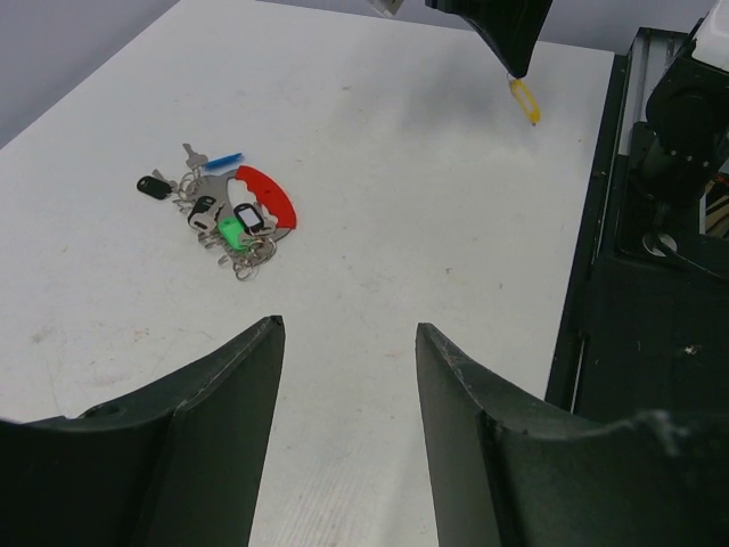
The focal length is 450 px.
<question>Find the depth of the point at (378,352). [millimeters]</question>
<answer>385</answer>
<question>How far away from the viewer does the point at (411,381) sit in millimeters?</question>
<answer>369</answer>
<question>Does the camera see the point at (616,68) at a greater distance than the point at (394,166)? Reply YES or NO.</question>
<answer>YES</answer>
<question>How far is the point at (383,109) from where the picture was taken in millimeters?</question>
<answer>564</answer>
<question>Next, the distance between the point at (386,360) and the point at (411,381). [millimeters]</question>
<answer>27</answer>
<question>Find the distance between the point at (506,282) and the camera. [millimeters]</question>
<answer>415</answer>
